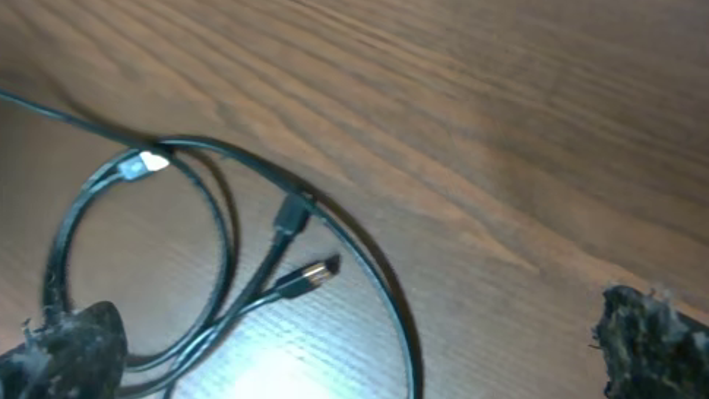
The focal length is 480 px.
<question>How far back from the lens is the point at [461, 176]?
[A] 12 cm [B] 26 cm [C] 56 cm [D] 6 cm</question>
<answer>[B] 26 cm</answer>
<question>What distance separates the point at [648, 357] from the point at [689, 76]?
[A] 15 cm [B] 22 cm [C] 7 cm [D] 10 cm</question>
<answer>[B] 22 cm</answer>
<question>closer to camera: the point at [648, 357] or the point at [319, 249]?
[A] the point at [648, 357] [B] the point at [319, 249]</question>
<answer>[A] the point at [648, 357]</answer>
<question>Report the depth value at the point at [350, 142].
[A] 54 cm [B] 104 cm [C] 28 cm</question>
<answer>[C] 28 cm</answer>
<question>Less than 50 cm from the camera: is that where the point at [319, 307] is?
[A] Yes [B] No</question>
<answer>[A] Yes</answer>
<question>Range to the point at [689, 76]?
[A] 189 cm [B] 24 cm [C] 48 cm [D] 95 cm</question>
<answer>[B] 24 cm</answer>
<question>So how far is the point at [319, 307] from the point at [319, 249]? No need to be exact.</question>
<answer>3 cm.</answer>
